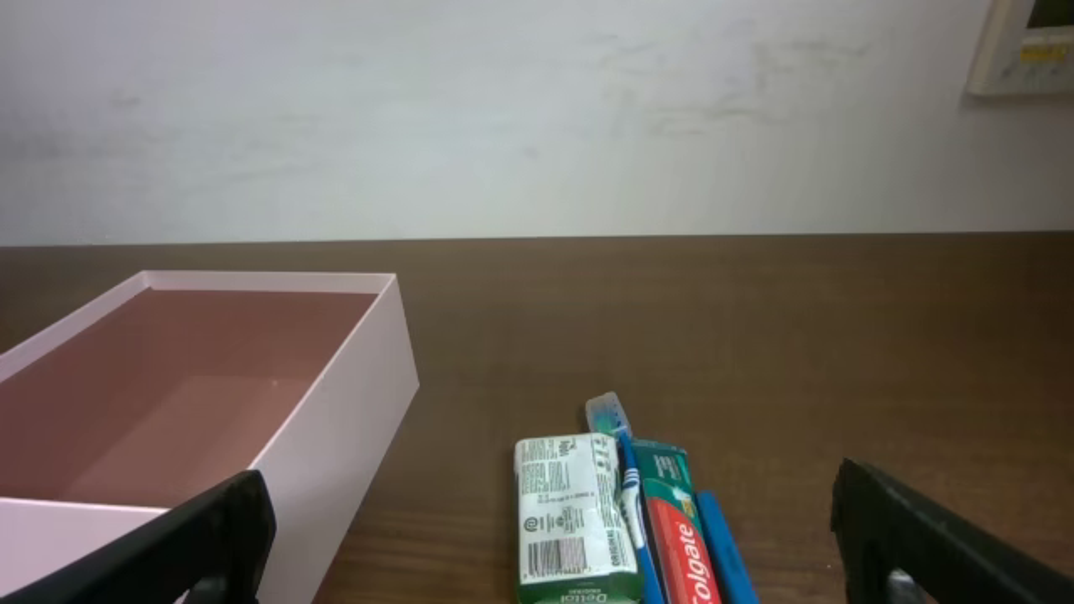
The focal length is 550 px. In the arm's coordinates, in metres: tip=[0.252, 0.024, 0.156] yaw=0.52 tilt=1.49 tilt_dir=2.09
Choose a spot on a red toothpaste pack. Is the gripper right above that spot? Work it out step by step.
Red toothpaste pack: pixel (688, 576)
Spot straight below the gripper: below the picture
Gap right in the picture ≈ 0.061 m
Gap up in the picture ≈ 0.085 m
Picture right, in the arm's axes = (cos(yaw), sin(yaw)) = (cos(0.52), sin(0.52)) = (0.868, 0.497)
Picture up, in the arm's axes = (-sin(yaw), cos(yaw)) = (-0.497, 0.868)
Move = gap right × picture right + gap up × picture up = 0.061 × (0.868, 0.497) + 0.085 × (-0.497, 0.868) = (0.011, 0.104) m
New position = tip + move = (0.252, 0.024) + (0.011, 0.104) = (0.263, 0.128) m
Length of the move = √(0.011² + 0.104²) = 0.105 m
Lined up (within 0.02 m)? 0.105 ≥ 0.02, so no
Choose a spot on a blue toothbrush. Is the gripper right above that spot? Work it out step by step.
Blue toothbrush: pixel (606, 416)
Spot straight below the gripper: below the picture
Gap right in the picture ≈ 0.038 m
Gap up in the picture ≈ 0.199 m
Picture right, in the arm's axes = (cos(yaw), sin(yaw)) = (cos(0.52), sin(0.52)) = (0.868, 0.497)
Picture up, in the arm's axes = (-sin(yaw), cos(yaw)) = (-0.497, 0.868)
Move = gap right × picture right + gap up × picture up = 0.038 × (0.868, 0.497) + 0.199 × (-0.497, 0.868) = (-0.066, 0.192) m
New position = tip + move = (0.252, 0.024) + (-0.066, 0.192) = (0.186, 0.216) m
Length of the move = √((-0.066)² + 0.192²) = 0.203 m
Lined up (within 0.02 m)? 0.203 ≥ 0.02, so no
